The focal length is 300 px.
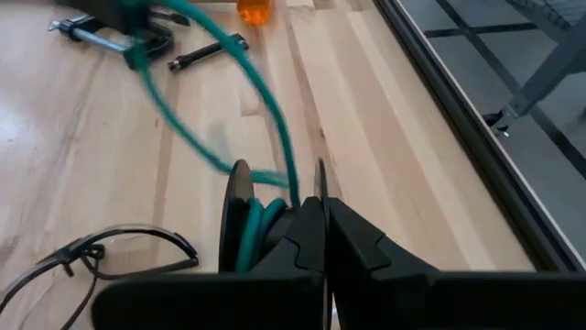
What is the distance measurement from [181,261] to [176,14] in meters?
0.368

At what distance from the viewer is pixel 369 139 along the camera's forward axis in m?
0.319

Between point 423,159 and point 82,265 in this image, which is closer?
point 82,265

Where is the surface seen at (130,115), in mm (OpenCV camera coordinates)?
(-186, -55, 340)

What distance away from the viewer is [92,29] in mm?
417

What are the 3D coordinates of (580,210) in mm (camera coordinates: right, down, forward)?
(1140, 188, 1162)

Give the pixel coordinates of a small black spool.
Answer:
(274,215)

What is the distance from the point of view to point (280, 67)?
1.270 feet

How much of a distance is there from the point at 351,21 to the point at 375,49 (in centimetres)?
7.4

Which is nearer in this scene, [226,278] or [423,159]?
[226,278]

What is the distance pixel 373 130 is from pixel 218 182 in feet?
0.572

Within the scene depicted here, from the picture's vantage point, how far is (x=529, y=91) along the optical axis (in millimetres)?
1120

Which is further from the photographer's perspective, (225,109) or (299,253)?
(225,109)

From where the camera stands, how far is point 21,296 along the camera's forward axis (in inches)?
9.12

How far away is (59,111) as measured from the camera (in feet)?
1.128

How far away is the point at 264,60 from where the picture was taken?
0.394 m

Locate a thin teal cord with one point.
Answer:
(265, 94)

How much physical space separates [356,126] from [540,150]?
1.432m

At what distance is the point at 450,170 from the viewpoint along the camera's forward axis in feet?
0.975
